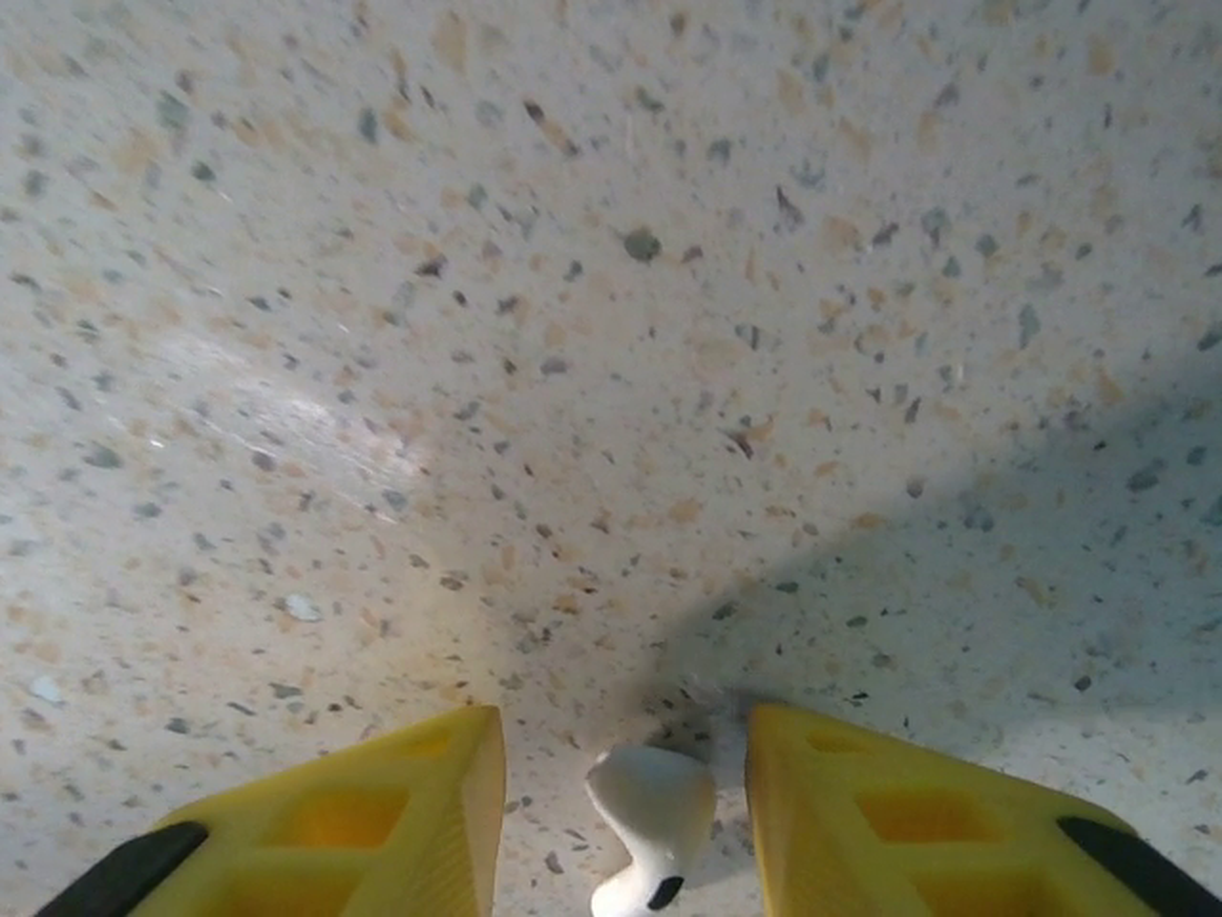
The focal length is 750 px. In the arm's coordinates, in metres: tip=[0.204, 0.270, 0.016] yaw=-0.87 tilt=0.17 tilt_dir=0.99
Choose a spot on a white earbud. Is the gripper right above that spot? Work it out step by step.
White earbud: at (650, 818)
Spot straight below the gripper: (626, 715)
Error right in the picture: about 0.004 m
Error up in the picture: about -0.008 m
Picture right, in the arm's axes = (cos(yaw), sin(yaw)) = (cos(-0.87), sin(-0.87)) = (0.645, -0.764)
Picture up, in the arm's axes = (-sin(yaw), cos(yaw)) = (0.764, 0.645)
Move = error right * picture right + error up * picture up = 0.004 * (0.645, -0.764) + (-0.008) * (0.764, 0.645) = (-0.004, -0.008) m
Target = tip + move = (0.204, 0.270) + (-0.004, -0.008) = (0.200, 0.262) m
Distance to move = sqrt((-0.004)^2 + (-0.008)^2) = 0.009 m
Lined up (within 0.02 m)? 0.009 < 0.02, so yes
